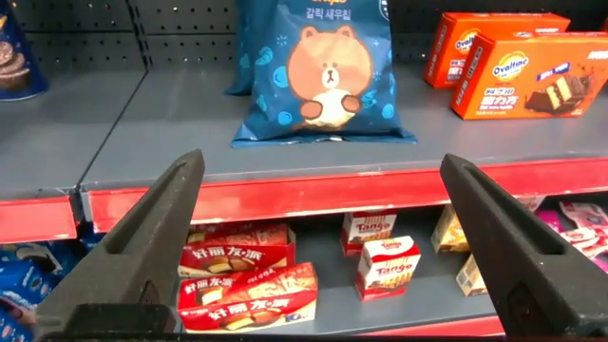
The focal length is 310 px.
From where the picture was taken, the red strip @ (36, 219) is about 27.8 cm away.
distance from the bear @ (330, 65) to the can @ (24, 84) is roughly 39.1 cm
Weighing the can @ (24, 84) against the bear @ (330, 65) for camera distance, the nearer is the bear.
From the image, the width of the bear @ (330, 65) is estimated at 8.2 cm.
